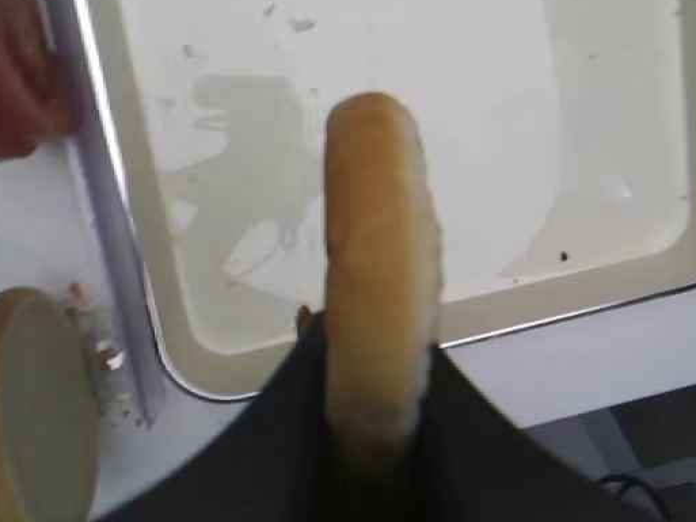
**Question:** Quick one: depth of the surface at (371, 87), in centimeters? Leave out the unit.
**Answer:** 27.2

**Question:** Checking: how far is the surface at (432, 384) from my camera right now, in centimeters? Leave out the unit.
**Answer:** 9.1

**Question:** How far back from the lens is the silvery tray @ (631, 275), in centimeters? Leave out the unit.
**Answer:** 30.2

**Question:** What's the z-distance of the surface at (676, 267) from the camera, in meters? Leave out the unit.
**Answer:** 0.301

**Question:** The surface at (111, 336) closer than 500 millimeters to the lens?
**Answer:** Yes

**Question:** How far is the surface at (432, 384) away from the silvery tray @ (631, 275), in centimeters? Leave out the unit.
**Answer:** 24.2

